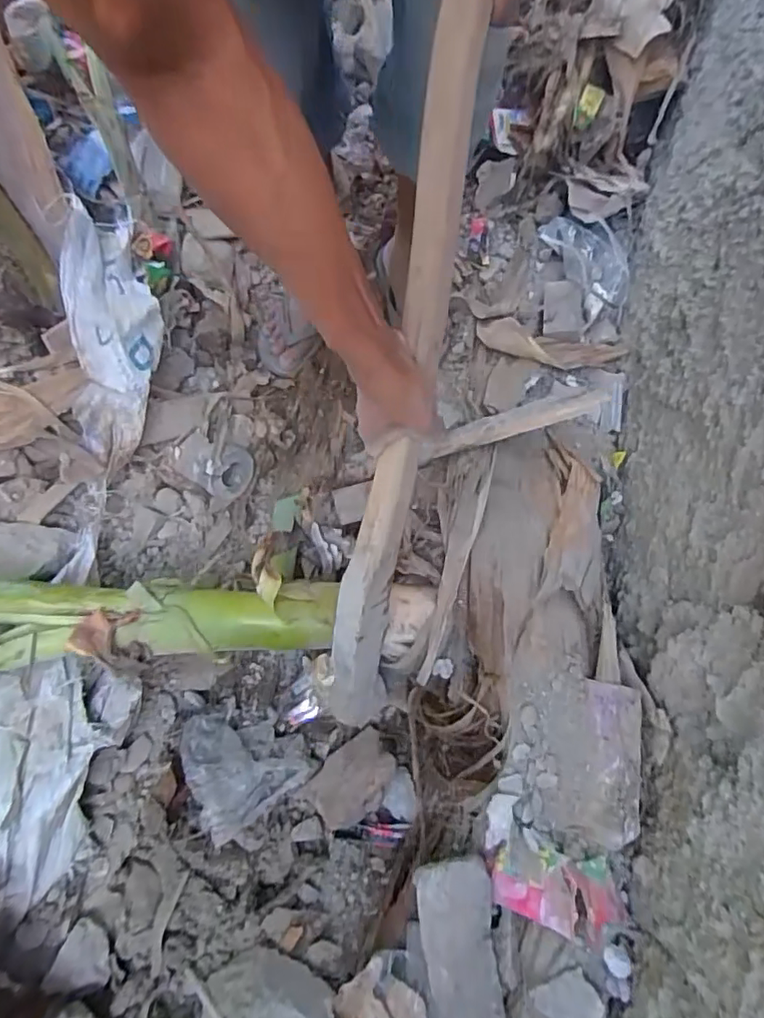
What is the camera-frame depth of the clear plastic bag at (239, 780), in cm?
72.0
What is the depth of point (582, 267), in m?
0.97
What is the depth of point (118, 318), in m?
0.78
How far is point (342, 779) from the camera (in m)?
0.70
